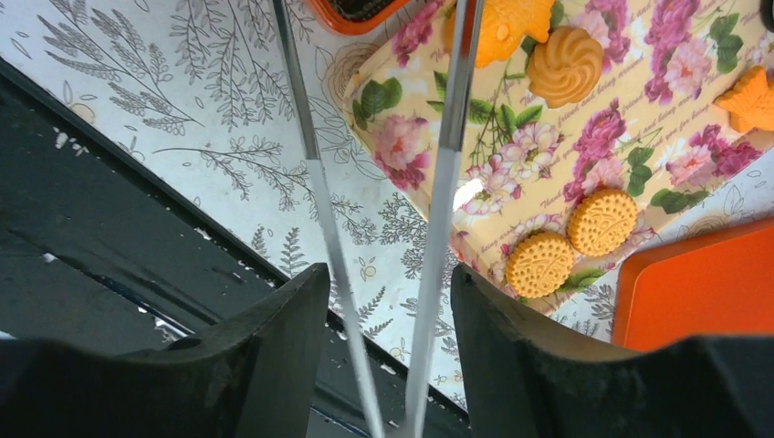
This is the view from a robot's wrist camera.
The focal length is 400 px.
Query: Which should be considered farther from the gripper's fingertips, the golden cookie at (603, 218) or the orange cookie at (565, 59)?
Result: The golden cookie.
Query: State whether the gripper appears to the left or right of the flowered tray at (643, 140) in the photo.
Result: Left.
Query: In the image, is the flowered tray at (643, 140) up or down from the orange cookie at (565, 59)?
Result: Down.
